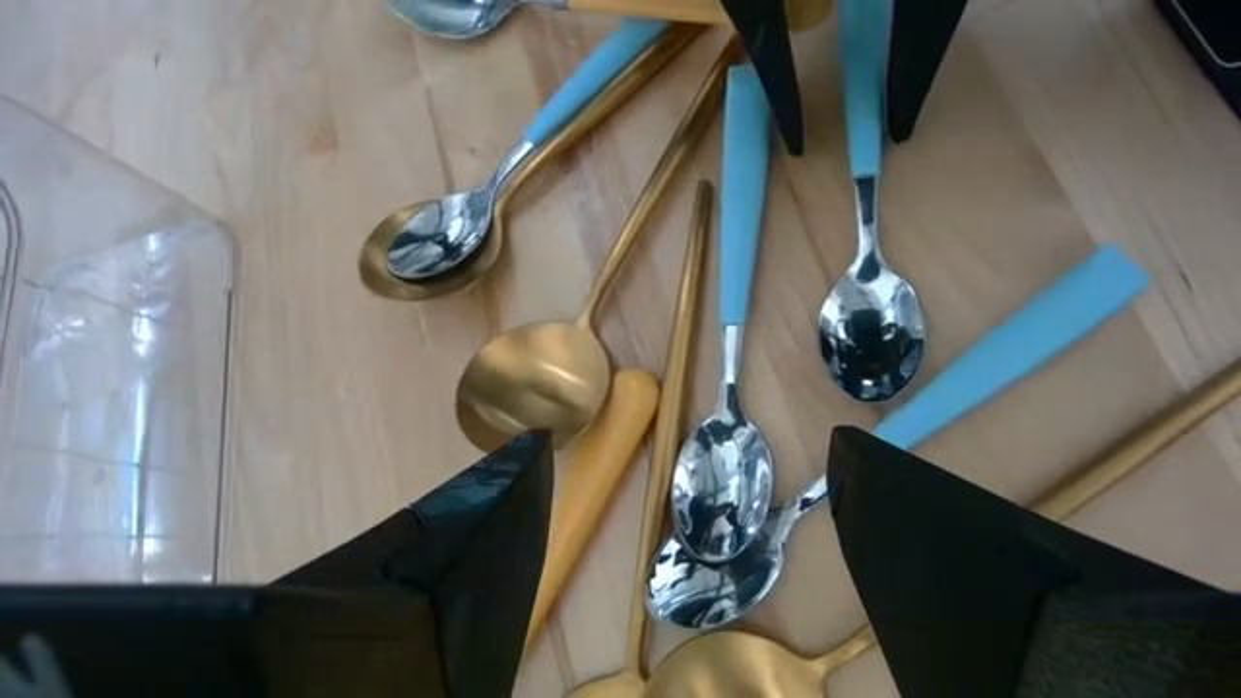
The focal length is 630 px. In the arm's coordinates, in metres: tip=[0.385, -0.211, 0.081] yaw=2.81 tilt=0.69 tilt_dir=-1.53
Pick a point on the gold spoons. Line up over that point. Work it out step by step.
Gold spoons: pixel (534, 379)
Where the gripper would land: (738, 494)
Gap right in the picture: about -0.060 m
Gap up in the picture: about 0.036 m
Picture right, in the arm's axes = (cos(yaw), sin(yaw)) = (cos(2.81), sin(2.81)) = (-0.946, 0.326)
Picture up, in the arm's axes = (-sin(yaw), cos(yaw)) = (-0.326, -0.946)
Move = gap right * picture right + gap up * picture up = -0.060 * (-0.946, 0.326) + 0.036 * (-0.326, -0.946) = (0.045, -0.054) m
Goal = tip + move = (0.385, -0.211) + (0.045, -0.054) = (0.430, -0.265) m
Length of the move = sqrt(0.045^2 + (-0.054)^2) = 0.070 m
Already lined up (within 0.02 m)? 0.070 >= 0.02, so no
